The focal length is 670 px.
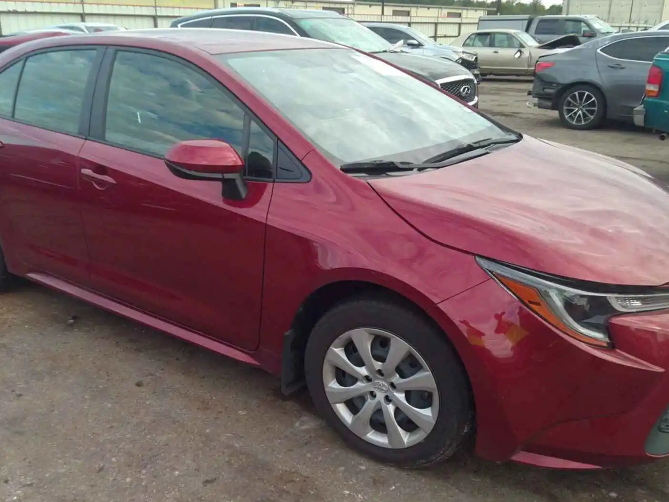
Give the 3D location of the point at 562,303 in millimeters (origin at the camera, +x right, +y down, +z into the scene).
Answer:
(750, 175, 2230)

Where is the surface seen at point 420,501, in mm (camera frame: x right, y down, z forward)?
(323, 947, 2522)

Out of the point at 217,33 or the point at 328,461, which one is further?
the point at 217,33

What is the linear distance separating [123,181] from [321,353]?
4.27 feet

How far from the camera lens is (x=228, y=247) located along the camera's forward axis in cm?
289

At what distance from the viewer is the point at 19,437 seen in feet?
9.49

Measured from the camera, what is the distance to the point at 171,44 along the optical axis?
327 cm

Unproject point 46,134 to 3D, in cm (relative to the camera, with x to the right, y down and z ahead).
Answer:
(-155, -63, 361)

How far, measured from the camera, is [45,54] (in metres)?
3.83

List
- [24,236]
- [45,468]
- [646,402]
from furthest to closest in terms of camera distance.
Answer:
[24,236], [45,468], [646,402]

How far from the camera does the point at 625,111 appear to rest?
10530mm

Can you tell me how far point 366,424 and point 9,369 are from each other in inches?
78.5

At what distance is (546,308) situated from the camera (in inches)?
87.9

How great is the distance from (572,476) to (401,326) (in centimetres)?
98

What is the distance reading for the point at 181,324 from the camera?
10.7ft

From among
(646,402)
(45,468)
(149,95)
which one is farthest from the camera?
(149,95)

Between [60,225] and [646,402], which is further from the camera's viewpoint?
[60,225]

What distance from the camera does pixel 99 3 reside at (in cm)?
3254

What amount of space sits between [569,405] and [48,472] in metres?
2.02

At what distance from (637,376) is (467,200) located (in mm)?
851

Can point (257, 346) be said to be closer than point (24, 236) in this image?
Yes

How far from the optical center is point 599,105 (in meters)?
10.7

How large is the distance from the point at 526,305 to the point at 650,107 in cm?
589
